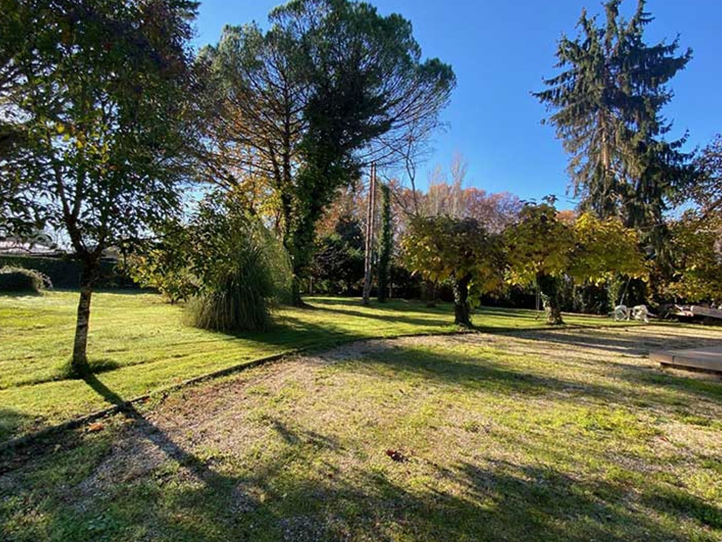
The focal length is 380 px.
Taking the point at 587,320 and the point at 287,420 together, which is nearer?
the point at 287,420

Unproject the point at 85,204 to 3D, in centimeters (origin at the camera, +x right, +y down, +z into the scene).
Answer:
(-261, -63, 354)

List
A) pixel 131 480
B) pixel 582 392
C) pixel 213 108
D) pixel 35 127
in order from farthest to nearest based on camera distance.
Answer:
1. pixel 213 108
2. pixel 582 392
3. pixel 35 127
4. pixel 131 480

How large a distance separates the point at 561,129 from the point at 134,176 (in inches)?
901

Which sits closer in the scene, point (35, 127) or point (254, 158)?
point (35, 127)

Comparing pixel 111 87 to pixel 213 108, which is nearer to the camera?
pixel 111 87

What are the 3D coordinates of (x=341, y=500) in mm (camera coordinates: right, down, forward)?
(-104, 1210, 1994)

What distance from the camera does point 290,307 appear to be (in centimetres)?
1159

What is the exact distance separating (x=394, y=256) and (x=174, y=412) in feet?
60.2

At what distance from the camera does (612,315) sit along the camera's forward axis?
16.3m

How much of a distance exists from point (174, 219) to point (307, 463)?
2.84 metres

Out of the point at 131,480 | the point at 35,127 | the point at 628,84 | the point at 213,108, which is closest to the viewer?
the point at 131,480

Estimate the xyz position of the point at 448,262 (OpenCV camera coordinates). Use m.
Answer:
(1.92, -0.17, 8.60)

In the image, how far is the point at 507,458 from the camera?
101 inches

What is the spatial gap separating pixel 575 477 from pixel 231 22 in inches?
567

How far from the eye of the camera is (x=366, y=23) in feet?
39.3

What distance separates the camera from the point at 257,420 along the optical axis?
3.05 meters

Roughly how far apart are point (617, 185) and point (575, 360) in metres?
16.5

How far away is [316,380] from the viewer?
4325 millimetres

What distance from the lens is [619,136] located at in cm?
1875

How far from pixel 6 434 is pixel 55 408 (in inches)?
20.4

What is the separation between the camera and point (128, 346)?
206 inches

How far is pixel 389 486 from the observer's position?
2.15m
